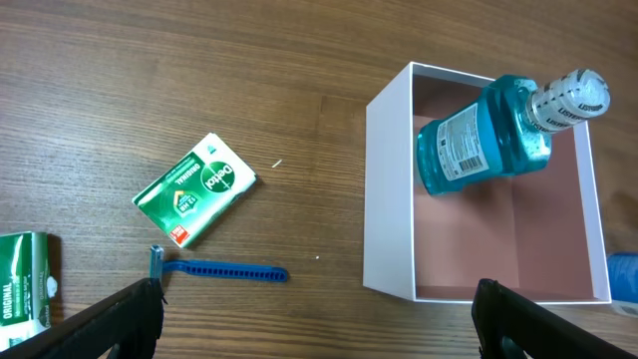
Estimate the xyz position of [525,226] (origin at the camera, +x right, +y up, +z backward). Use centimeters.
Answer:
(23.1, -5.2, -35.8)

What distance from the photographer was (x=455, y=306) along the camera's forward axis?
33.5 cm

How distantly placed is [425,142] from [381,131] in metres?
0.055

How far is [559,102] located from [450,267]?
20.0cm

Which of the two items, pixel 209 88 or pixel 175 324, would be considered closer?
pixel 175 324

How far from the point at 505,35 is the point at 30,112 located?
54.1cm

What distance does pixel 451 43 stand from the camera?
406 mm

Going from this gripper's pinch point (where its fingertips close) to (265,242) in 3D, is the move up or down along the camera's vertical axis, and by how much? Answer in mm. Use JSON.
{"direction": "down", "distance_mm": 24}

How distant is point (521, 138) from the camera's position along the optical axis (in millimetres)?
227

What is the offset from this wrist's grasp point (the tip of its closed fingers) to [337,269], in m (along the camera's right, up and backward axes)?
(0.019, -0.052, -0.215)

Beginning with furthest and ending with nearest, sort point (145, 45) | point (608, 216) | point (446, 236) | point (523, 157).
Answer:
1. point (608, 216)
2. point (446, 236)
3. point (145, 45)
4. point (523, 157)

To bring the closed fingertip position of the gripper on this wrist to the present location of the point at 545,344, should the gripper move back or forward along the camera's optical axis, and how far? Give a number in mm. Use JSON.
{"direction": "back", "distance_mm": 30}

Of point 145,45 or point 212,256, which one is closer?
point 212,256

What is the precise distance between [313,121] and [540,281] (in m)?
0.289

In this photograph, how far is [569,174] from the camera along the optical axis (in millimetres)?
314

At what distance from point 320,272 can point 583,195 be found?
257 millimetres

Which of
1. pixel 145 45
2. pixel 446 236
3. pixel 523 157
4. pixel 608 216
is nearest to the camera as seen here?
pixel 523 157

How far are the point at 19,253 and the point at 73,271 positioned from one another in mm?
38

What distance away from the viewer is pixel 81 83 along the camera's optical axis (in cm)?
28.7

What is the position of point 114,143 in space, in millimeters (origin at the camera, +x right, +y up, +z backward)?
(-181, 33, -284)

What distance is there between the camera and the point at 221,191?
0.892ft

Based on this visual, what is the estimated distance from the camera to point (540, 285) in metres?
0.332

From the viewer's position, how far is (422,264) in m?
0.332

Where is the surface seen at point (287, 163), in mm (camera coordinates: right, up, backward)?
(-31, 17, -320)

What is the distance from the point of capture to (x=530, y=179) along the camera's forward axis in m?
0.359

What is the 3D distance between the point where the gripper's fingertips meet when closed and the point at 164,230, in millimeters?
203
